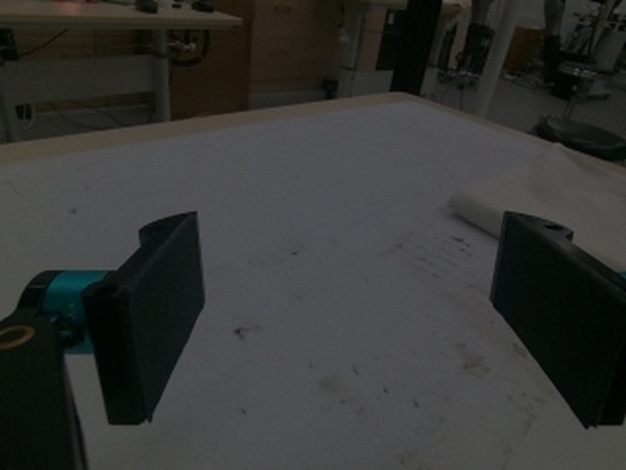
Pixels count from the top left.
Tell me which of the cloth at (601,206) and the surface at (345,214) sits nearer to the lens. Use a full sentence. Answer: Checking the cloth at (601,206) against the surface at (345,214), the one with less depth is the surface at (345,214).
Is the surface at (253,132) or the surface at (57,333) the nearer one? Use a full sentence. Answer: In the comparison between the surface at (253,132) and the surface at (57,333), the closer to the camera is the surface at (57,333).
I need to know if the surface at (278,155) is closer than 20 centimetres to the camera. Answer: Nope
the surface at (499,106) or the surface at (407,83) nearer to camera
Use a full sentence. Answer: In the depth comparison of the surface at (499,106) and the surface at (407,83), the closer one is the surface at (407,83).
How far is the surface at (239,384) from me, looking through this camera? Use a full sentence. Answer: From the lens, the surface at (239,384) is about 18.4 centimetres away.
